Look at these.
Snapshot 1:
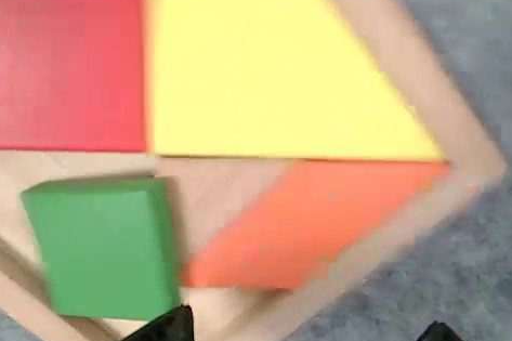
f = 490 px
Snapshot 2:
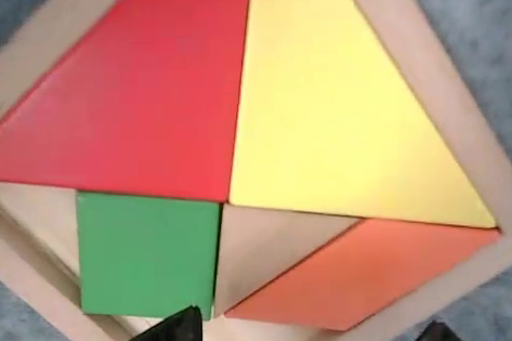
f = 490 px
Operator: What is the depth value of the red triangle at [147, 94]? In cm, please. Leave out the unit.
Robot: 12.0
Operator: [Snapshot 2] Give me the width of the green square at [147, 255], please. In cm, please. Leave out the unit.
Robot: 3.9
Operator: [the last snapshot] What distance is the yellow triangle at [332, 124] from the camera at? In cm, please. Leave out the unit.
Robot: 12.3
